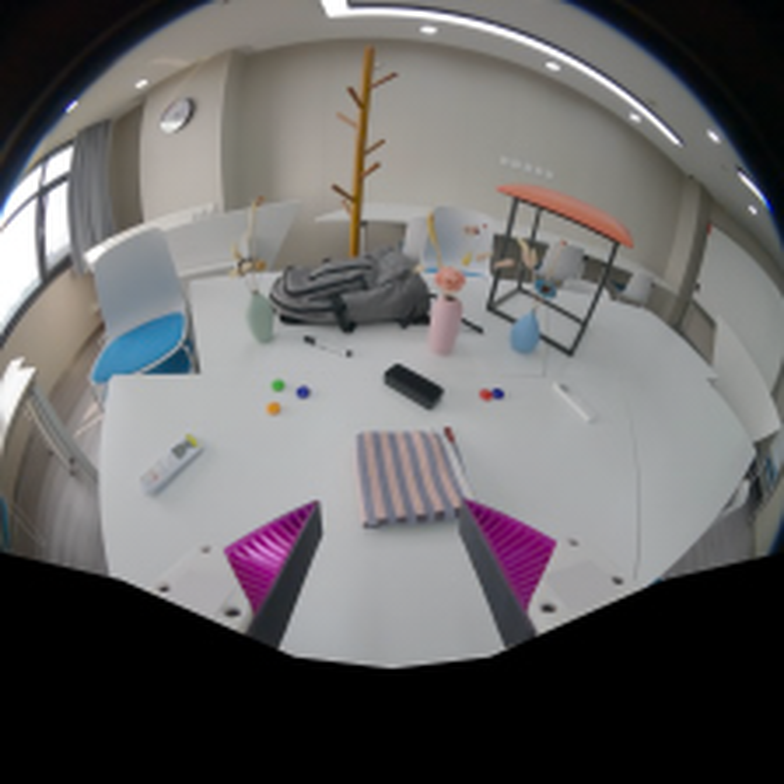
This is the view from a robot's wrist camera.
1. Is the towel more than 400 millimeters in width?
nope
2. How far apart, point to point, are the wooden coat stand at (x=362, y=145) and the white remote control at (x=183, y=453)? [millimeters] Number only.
1235
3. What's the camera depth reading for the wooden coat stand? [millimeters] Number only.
933
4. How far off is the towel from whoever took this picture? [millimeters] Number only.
506
